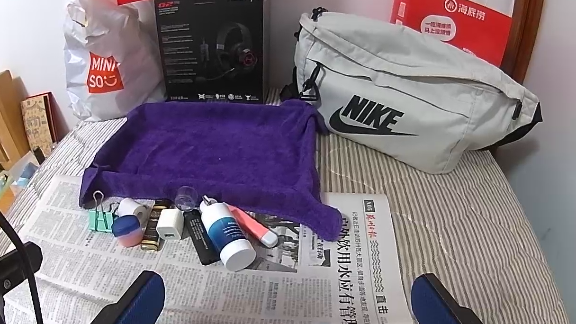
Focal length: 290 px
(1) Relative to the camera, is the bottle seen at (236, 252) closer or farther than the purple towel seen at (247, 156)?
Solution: closer
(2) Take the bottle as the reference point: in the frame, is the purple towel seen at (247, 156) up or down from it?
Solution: up
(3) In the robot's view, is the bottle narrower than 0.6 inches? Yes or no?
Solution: No
